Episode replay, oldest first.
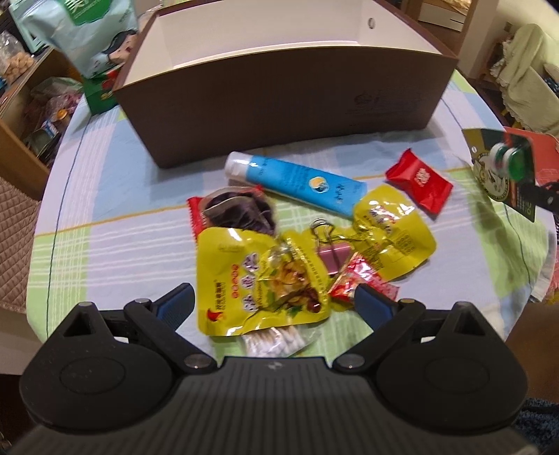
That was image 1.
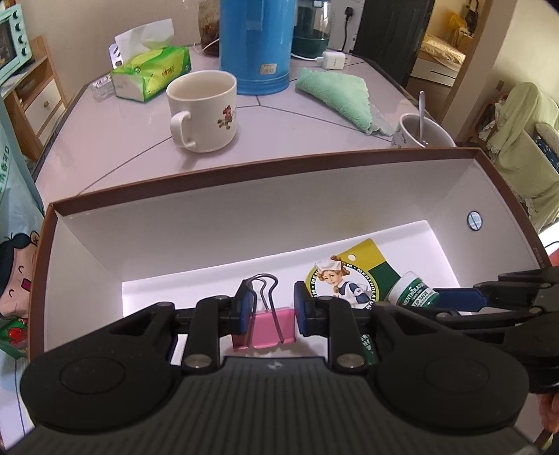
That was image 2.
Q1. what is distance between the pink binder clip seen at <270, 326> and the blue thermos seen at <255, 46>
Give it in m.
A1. approx 0.381 metres

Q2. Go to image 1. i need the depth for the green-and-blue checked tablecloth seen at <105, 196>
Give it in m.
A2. It's roughly 0.267 metres from the lens.

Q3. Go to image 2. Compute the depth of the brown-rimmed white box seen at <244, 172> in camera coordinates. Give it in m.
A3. 0.138 metres or so.

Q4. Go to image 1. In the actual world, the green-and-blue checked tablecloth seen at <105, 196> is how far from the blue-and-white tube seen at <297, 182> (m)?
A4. It comes to 0.228 metres.

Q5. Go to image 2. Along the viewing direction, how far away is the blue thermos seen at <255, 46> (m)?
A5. Maybe 0.332 metres.

